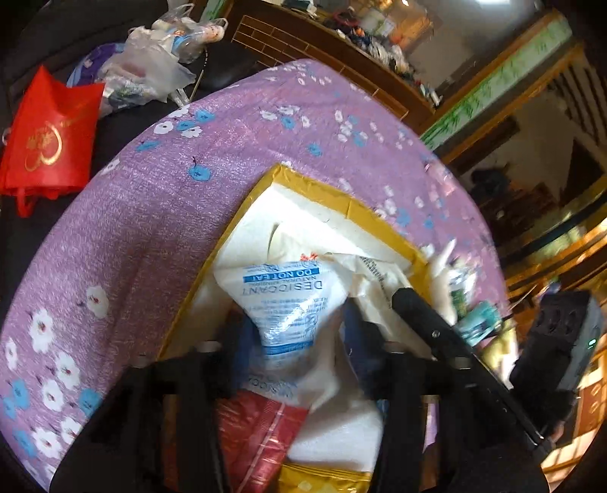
The red pack located at <258, 428> closer than 200mm to the lens?
yep
What is the direct line distance between the purple floral tablecloth located at <152, 212> and the desiccant sachet located at <283, 306> in millimetres?
about 114mm
Camera distance of the purple floral tablecloth located at <152, 212> in millimetres?
about 137mm
If you measured from the camera, would point <181, 254> or the desiccant sachet located at <283, 306> be closer?
the desiccant sachet located at <283, 306>
does point <401, 94> sit further than 2000mm away from the lens
nope
